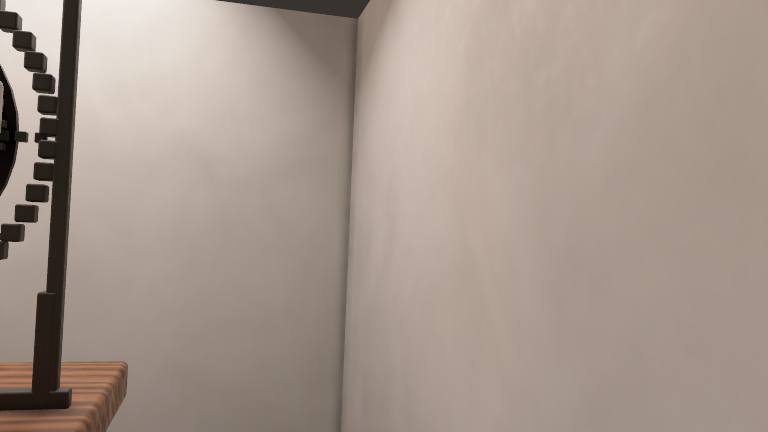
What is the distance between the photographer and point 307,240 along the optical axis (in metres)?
1.897

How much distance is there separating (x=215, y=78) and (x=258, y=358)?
828 millimetres

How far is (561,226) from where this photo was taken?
0.738 m

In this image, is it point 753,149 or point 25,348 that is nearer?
point 753,149

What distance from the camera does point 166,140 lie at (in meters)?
1.802

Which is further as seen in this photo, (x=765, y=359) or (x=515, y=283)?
(x=515, y=283)

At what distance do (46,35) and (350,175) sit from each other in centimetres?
92.5

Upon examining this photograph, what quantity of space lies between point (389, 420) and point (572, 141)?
88.9cm

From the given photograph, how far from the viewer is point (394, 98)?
1.490 m

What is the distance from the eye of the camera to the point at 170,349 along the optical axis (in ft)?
5.874

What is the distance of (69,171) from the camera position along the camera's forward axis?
3.260 ft

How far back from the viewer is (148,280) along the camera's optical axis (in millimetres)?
1780

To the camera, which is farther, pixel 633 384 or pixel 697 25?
pixel 633 384

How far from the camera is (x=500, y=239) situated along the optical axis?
89.6 centimetres

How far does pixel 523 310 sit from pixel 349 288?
110.7 cm

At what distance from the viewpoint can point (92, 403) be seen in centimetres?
101.8

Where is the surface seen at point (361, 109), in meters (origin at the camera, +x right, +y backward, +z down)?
(-0.066, -1.842, -0.311)

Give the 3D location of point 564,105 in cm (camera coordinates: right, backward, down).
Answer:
(21.3, -74.5, -13.0)

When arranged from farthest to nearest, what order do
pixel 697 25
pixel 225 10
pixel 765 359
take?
1. pixel 225 10
2. pixel 697 25
3. pixel 765 359

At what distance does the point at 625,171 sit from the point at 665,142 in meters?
0.061

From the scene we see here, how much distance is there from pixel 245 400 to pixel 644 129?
60.25 inches

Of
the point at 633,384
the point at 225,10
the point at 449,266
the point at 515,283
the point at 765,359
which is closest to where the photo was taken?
the point at 765,359

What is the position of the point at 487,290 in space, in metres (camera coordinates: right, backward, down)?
(0.153, -0.930, 0.110)
